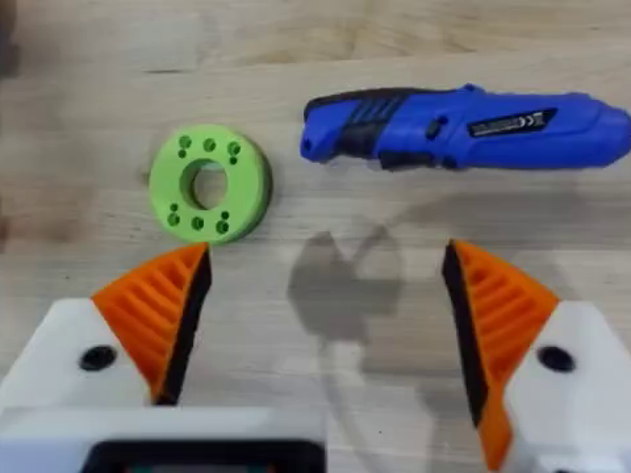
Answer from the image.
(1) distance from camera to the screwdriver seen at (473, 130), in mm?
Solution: 263 millimeters
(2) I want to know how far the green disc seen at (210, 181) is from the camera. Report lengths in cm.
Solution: 36.6 centimeters
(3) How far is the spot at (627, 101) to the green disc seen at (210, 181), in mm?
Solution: 293 millimeters
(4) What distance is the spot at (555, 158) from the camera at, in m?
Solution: 0.255 meters
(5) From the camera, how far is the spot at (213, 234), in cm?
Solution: 34.7 centimeters
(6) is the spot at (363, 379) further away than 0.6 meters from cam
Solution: No
